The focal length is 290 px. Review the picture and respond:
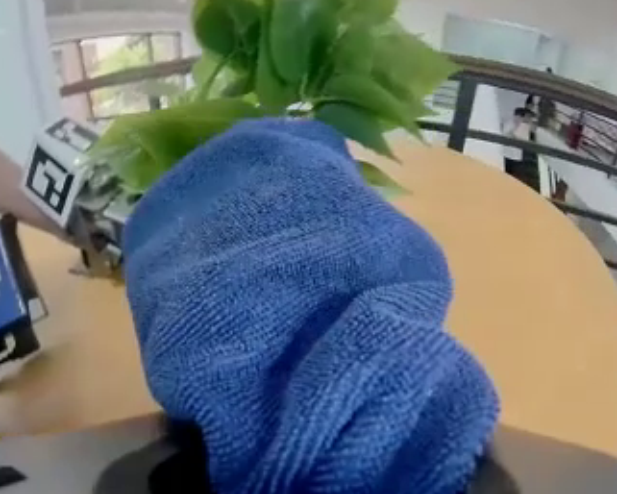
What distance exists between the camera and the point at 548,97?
68.5 cm

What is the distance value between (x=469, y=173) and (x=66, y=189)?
0.687 meters

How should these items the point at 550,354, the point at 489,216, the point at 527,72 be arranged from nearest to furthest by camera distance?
the point at 550,354
the point at 489,216
the point at 527,72

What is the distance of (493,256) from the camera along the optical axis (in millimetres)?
339

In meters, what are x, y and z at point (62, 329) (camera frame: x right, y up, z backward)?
(-0.251, -0.084, -0.239)

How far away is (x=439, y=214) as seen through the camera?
1.410 ft

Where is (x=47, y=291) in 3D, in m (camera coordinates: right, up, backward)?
(-0.321, -0.053, -0.285)

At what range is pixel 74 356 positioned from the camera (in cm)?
21.5

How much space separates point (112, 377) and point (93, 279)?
153mm

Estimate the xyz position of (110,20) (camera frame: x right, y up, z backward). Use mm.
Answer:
(-3009, 3449, -3253)

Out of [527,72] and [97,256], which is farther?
[527,72]

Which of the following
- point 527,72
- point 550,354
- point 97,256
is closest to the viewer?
point 550,354

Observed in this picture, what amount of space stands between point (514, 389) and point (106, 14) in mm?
5567

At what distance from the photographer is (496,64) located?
70.6 cm

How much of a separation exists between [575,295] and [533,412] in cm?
19.4

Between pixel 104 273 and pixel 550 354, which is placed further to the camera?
pixel 104 273

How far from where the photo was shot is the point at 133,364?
0.215 meters

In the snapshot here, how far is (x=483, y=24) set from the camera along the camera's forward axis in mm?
4366

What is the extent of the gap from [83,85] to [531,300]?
6.858 ft

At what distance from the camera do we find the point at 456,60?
0.742 metres

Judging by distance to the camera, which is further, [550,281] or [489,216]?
[489,216]

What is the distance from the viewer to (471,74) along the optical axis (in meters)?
0.729

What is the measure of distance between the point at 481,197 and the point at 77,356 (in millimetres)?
626
